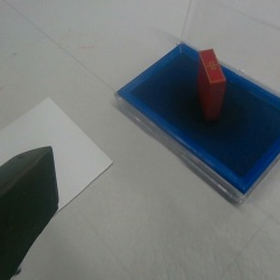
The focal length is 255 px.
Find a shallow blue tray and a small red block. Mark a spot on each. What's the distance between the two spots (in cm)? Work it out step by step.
Shallow blue tray: at (267, 161), depth ≈ 17.5 cm
Small red block: at (210, 83), depth ≈ 16.1 cm
Offset across the image ≈ 6.6 cm
Depth offset = 17.5 - 16.1 = 1.4 cm
Straight-line distance = √(offset across the image² + depth offset²) = √(6.6² + 1.4²) = 6.7 cm
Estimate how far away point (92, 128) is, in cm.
22.3
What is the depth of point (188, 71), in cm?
22.6
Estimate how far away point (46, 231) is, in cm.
18.0
